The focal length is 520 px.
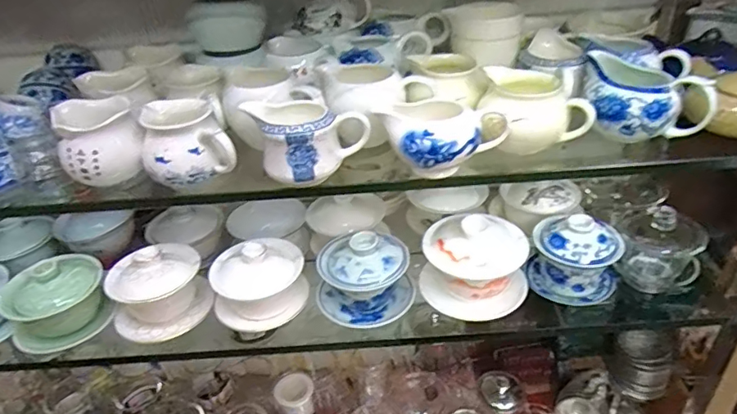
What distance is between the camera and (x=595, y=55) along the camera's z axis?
0.498m

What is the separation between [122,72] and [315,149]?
27.5cm

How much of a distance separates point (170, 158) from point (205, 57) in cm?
18.7

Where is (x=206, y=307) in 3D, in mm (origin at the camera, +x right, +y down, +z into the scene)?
(-177, 110, 570)

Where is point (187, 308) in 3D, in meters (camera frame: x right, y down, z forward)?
(-0.193, 0.109, 0.556)

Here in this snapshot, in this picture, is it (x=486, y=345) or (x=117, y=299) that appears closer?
(x=117, y=299)

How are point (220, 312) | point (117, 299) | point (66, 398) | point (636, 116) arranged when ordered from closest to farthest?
1. point (636, 116)
2. point (117, 299)
3. point (220, 312)
4. point (66, 398)

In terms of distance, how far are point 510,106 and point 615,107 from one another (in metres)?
0.097

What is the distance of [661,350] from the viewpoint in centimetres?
71.3

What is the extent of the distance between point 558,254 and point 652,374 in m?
0.322

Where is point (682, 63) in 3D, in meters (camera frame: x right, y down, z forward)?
(0.303, -0.139, 0.502)

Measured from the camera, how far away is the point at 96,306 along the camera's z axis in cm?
54.0

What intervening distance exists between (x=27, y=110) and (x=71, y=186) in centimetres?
9.5

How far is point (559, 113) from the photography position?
0.451m

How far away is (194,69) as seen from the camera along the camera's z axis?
554 mm

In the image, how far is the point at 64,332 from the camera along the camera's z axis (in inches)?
20.97

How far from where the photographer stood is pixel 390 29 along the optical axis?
1.969 ft

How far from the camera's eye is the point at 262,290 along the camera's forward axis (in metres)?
0.511

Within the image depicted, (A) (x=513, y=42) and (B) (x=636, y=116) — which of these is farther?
(A) (x=513, y=42)

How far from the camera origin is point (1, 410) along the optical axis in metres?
0.851

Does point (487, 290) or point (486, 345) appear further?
point (486, 345)

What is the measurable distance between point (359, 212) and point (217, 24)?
0.832 ft

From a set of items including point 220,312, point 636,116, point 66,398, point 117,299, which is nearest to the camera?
point 636,116
